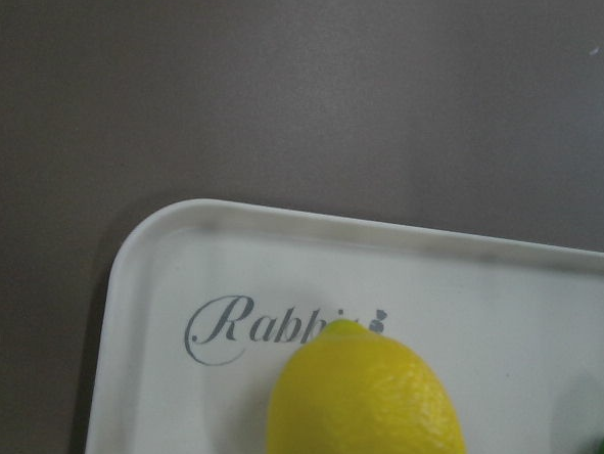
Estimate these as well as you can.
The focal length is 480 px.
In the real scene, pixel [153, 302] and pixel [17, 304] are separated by 1.8 in, point to point.
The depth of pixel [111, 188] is 7.4 in.
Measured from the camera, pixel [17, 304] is 6.6 in away.
